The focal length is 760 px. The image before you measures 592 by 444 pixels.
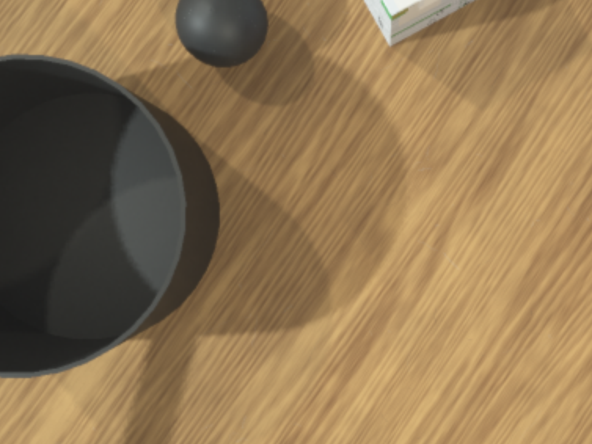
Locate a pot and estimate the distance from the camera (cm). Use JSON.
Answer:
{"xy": [18, 242], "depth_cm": 61.5}

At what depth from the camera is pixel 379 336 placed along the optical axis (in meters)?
0.589

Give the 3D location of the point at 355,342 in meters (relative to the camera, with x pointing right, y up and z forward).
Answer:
(0.047, -0.093, 0.591)

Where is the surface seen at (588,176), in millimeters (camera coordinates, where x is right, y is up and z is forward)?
(230, 36, 570)

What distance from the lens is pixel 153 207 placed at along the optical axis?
604 mm

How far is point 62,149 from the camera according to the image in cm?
61.1

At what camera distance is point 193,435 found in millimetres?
605

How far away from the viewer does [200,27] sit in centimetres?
53.9

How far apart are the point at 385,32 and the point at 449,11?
0.055m

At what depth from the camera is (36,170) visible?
61.3cm

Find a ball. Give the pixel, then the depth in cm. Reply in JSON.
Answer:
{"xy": [222, 21], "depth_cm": 53.5}

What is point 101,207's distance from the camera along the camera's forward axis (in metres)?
0.608

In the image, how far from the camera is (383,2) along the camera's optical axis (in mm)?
498
